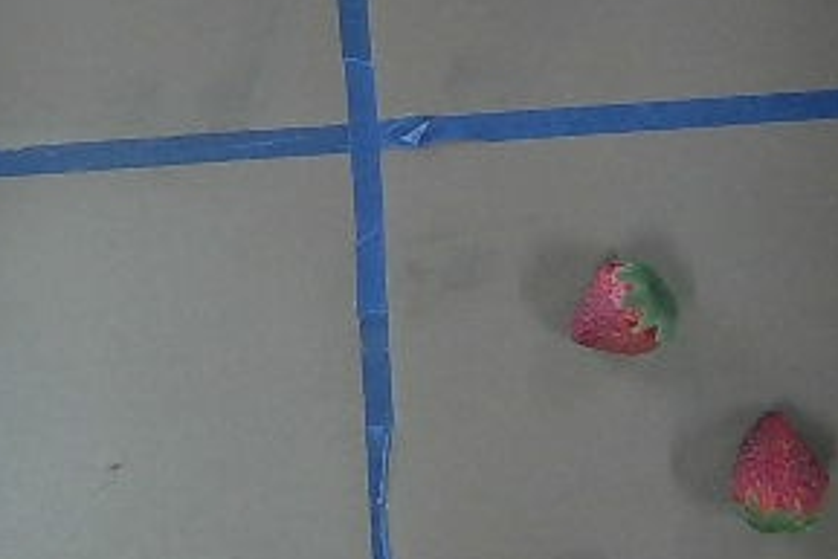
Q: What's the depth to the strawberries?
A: 43.9 centimetres
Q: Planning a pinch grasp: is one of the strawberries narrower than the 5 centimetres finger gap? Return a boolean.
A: true
